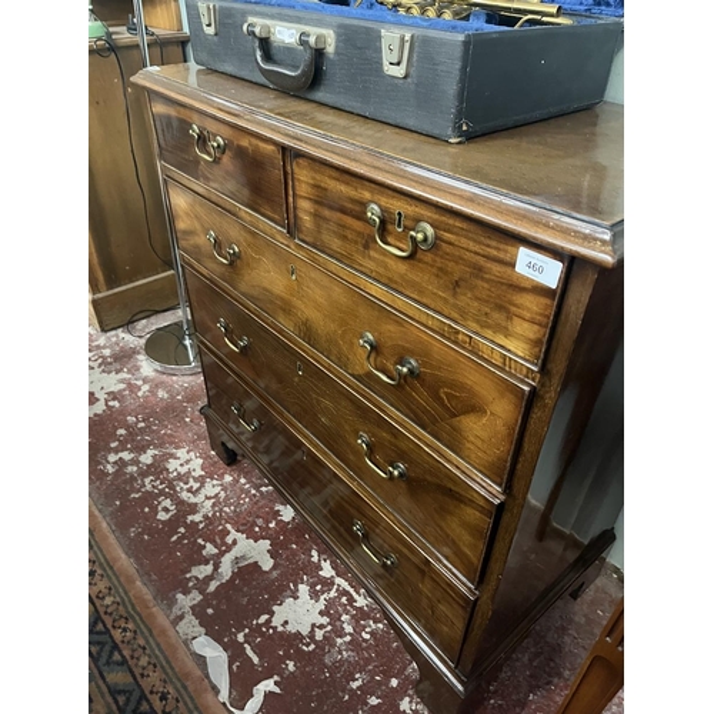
Question: Not the length, the width: how wide is the suitcase handle at pixel x=277, y=70, in meters? Just the number.
Answer: 0.111

Question: Not the length, the width: how wide is the suitcase latch at pixel x=396, y=53, in meters? Just the number.
Answer: 0.034

Question: How long do you think the suitcase latch at pixel x=396, y=53 is, in meters? Just the number.
Answer: 0.052

Question: Compute the norm of the vector from the wide drawer at pixel x=342, y=330 to the chrome pole base at pixel x=173, y=350. (in meters) Just the number.
Answer: 1.224

